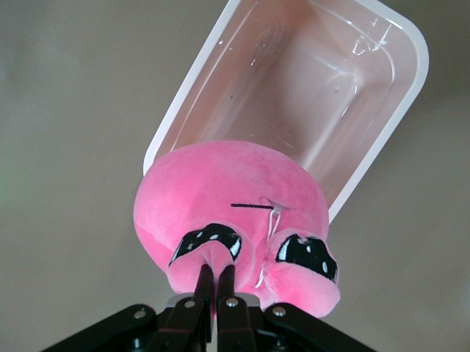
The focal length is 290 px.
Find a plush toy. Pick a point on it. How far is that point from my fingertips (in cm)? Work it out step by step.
Where the fingertips would meet: at (218, 280), depth ≈ 16.4 cm
Plush toy: at (219, 204), depth ≈ 20.9 cm
Forward = object depth - fingertip depth = 20.9 - 16.4 = 4.5 cm
Right of the fingertips ≈ -0.2 cm
Down from the fingertips ≈ -3.9 cm
Distance = sqrt(forward^2 + right^2 + down^2) = sqrt(4.5^2 + (-0.2)^2 + (-3.9)^2) = 6.0 cm
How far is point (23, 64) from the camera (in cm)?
48.7
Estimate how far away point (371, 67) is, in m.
0.410
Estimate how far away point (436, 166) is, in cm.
45.6
